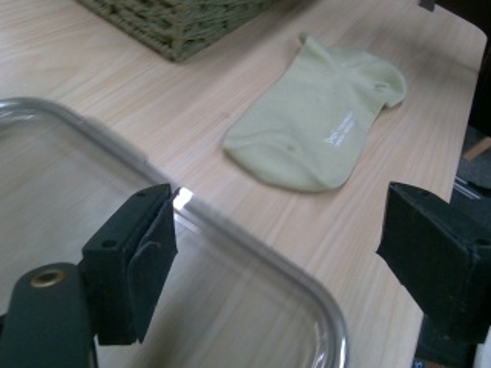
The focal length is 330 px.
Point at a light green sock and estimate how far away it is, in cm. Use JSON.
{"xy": [295, 138], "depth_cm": 21.3}
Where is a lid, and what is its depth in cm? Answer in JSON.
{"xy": [31, 175], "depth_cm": 15.2}
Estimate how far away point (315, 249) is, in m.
0.172
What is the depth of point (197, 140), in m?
0.192
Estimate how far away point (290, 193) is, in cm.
18.8
